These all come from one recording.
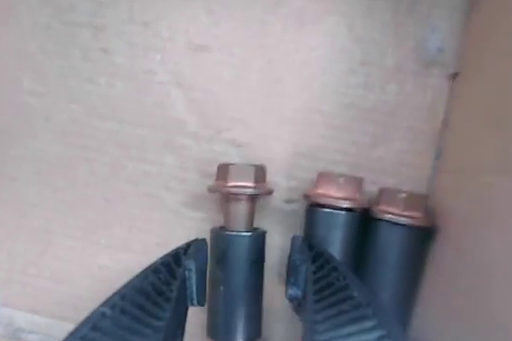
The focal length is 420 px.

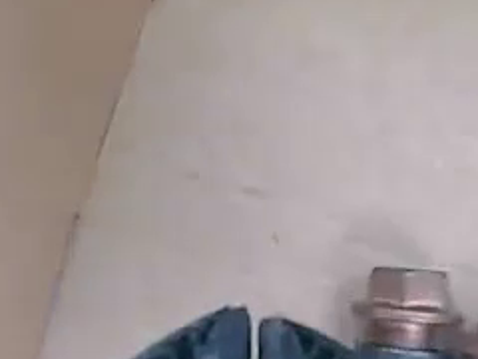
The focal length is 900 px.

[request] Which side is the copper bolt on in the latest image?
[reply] right
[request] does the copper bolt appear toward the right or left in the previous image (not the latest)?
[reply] right
